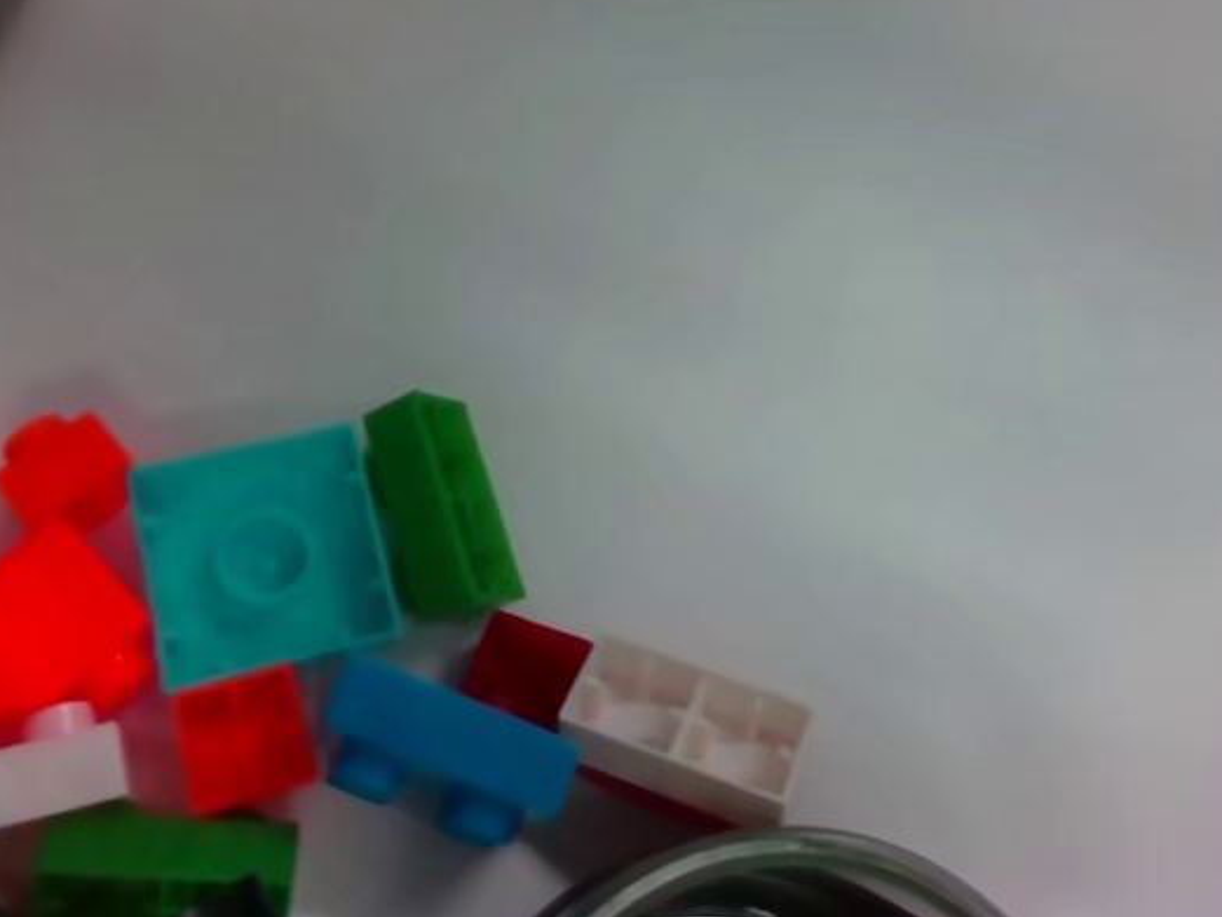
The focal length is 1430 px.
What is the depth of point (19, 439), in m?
0.195
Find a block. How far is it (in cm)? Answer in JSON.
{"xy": [266, 564], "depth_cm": 19.8}
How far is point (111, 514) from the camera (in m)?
0.200
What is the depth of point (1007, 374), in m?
0.237
